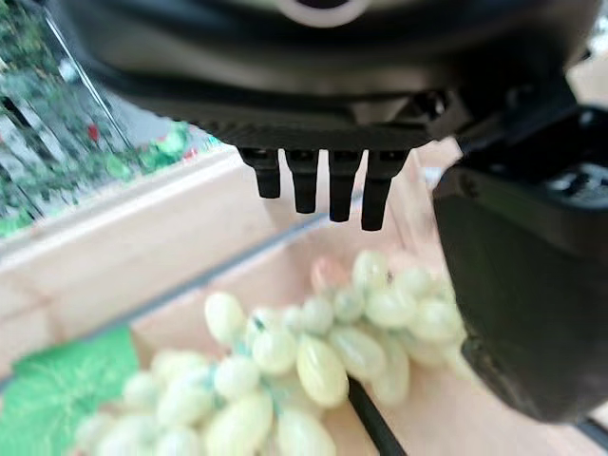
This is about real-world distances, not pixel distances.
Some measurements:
Input: Between point column 374, row 237 and point column 364, row 300, how far is it?
Output: Approx. 4.2 inches
Input: If I drew a straight line from point column 406, row 392 to point column 147, row 325, how long would it be?
Output: Approx. 6.5 inches
Input: Checking: how far is point column 286, row 207 from my camera right now?
Output: Approx. 8.7 inches
Input: From point column 40, row 373, how far is point column 286, row 207?
Output: Approx. 6.7 inches
Input: How far into the scene is point column 374, row 237, counting from the camera?
Output: Approx. 9.6 inches
Input: What's the distance from my viewpoint to point column 367, row 210?
Output: Approx. 5.4 inches
Input: For point column 406, row 392 and point column 147, row 325, which is farther from the camera?
Output: Point column 147, row 325
Input: Depth reading at point column 40, row 373?
Output: Approx. 5.9 inches
